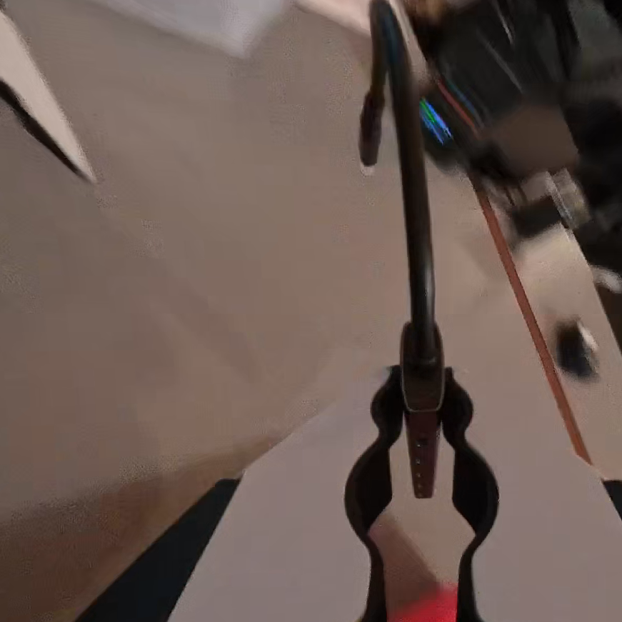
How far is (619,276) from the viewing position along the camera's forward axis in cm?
222.4

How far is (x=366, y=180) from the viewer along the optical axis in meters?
0.539

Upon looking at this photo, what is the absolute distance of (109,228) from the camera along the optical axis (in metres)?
0.391

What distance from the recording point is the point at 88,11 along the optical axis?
0.458 m

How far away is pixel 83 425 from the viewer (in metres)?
0.327

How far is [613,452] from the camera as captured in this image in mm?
569
